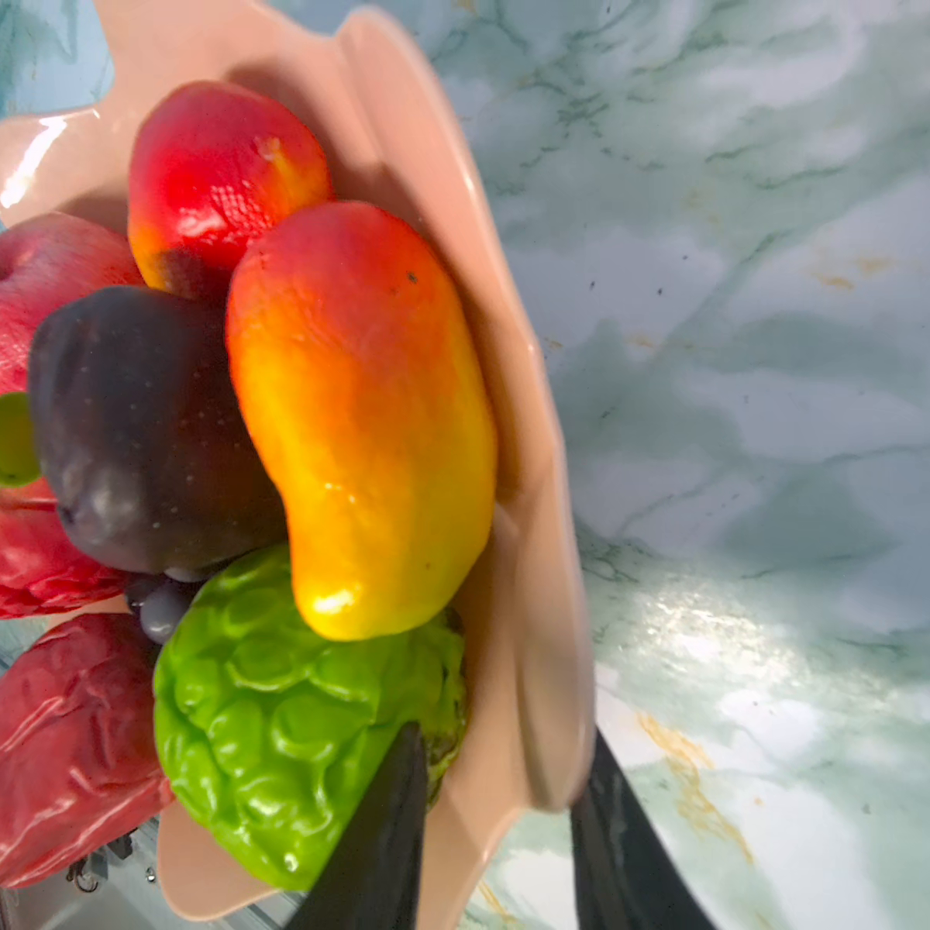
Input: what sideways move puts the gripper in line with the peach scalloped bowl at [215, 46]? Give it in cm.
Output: I'd say 6.4 centimetres to the left.
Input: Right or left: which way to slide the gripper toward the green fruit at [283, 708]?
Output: I'd say left.
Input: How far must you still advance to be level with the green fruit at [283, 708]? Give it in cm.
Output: The green fruit at [283, 708]: 0.9 centimetres.
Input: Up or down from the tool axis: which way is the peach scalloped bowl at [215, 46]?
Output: Go up.
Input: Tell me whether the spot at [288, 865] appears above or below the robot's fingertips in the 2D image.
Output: In the 2D image, the spot at [288, 865] is below the robot's fingertips.
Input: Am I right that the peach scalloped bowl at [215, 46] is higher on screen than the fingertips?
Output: Yes.
